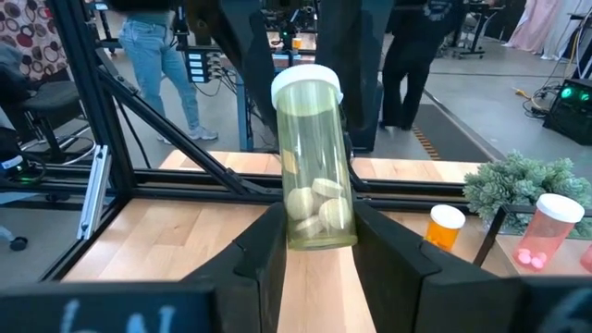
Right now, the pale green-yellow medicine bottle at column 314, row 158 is 0.02 metres from the gripper tips.
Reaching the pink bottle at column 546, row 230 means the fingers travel 0.18 metres right, 0.07 metres down and 0.10 metres forward.
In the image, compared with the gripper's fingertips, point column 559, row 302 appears lower.
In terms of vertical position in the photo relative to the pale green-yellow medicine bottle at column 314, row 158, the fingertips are further down.
